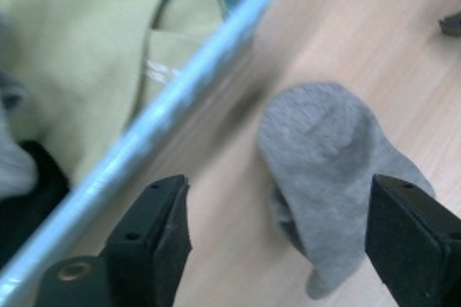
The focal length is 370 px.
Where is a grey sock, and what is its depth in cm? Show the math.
Location: (326, 148)
Edge pixels: (275, 217), (381, 131)
Size in the image = sqrt((381 - 275)^2 + (217 - 131)^2) = 136 px
Actual size ≈ 7.0 cm
Depth = focal length * actual size / size in the image = 370 * 7.0 / 136 = 19.0 cm
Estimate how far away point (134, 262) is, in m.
0.069
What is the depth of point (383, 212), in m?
0.094
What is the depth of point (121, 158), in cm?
10.6
